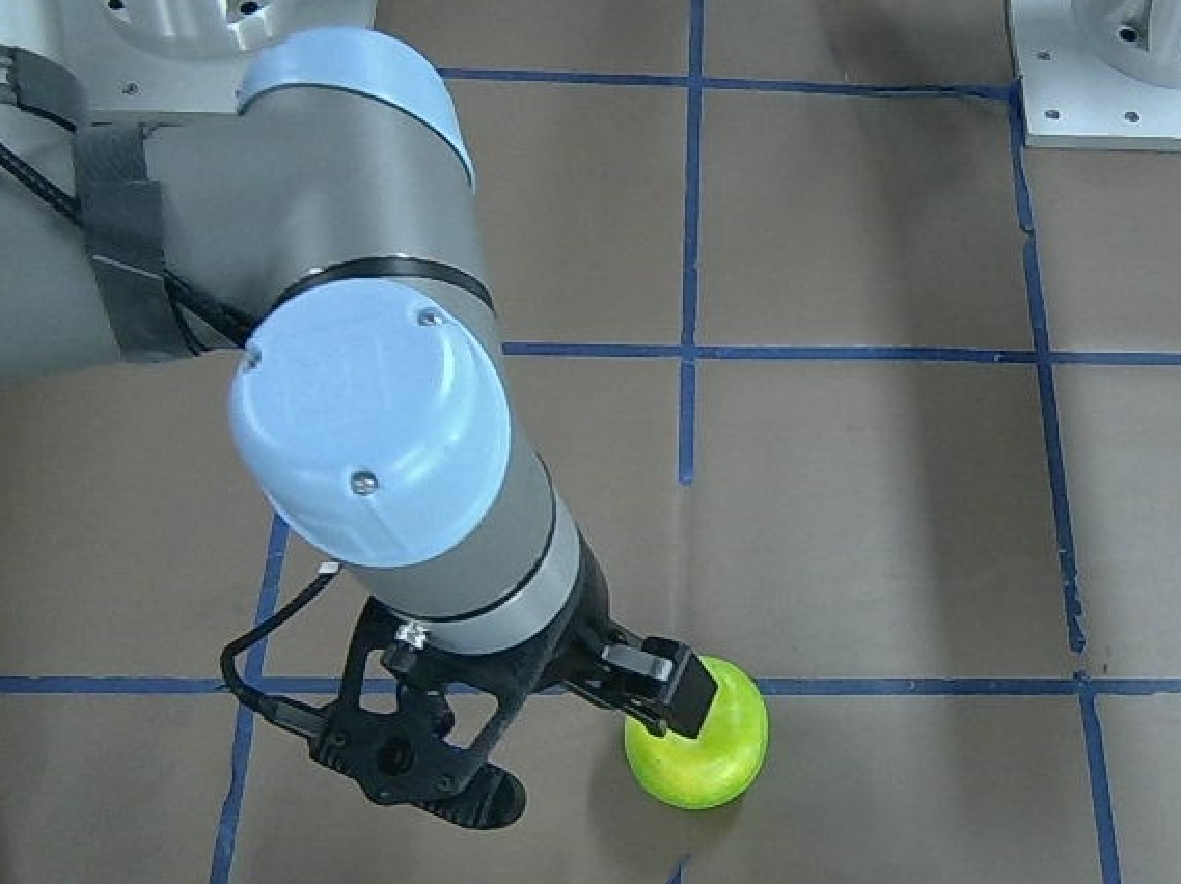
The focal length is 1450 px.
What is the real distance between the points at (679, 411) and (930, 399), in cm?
16.6
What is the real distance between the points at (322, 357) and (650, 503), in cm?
49.2
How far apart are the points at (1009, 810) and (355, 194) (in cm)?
52.6
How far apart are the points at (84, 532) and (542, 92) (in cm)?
44.9
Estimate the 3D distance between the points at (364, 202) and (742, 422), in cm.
48.7
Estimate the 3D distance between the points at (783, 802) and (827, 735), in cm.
4.6
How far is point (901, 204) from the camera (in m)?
1.044
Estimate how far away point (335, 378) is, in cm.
42.0
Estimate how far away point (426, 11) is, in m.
1.115
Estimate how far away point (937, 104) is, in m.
1.089
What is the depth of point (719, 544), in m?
0.900
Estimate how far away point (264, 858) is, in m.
0.796
